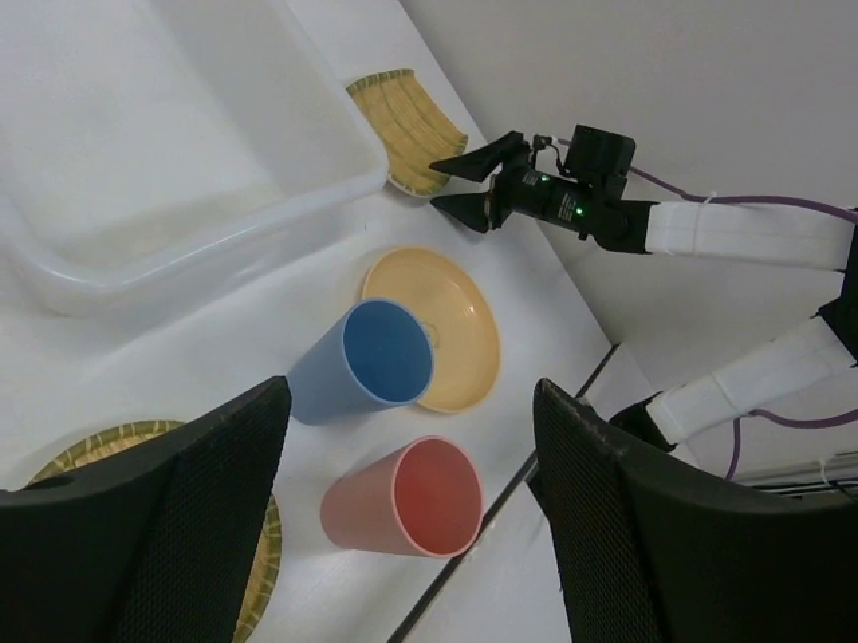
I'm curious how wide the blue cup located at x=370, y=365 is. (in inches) 3.1 in
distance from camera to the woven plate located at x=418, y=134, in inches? 28.5 in
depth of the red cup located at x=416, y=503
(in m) 0.450 m
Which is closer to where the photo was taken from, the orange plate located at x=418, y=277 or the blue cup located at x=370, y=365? the blue cup
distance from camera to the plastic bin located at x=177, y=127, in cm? 50.3 cm
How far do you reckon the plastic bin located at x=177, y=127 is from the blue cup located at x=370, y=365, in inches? 11.7 in
